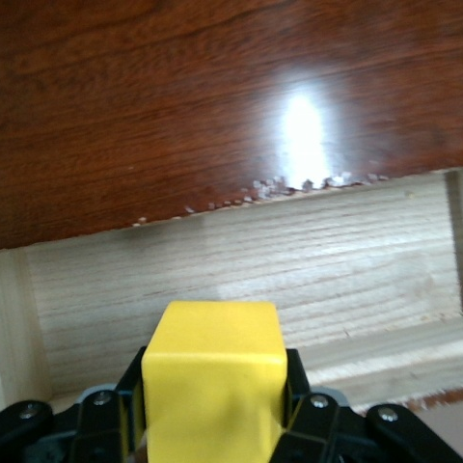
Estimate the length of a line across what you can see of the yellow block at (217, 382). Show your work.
Physical span ≈ 4.9 cm
Opposite edges: (144, 382), (285, 382)
Span in the image = 285 - 144 = 141 px
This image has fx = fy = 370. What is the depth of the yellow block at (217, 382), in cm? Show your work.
Depth = focal length · physical span / span in the image = 370 · 4.9 / 141 = 12.9 cm
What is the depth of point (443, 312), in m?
0.26
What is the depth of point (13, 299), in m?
0.22
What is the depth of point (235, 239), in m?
0.25
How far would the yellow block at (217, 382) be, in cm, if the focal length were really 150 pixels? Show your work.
Depth = focal length · physical span / span in the image = 150 · 4.9 / 141 = 5.2 cm
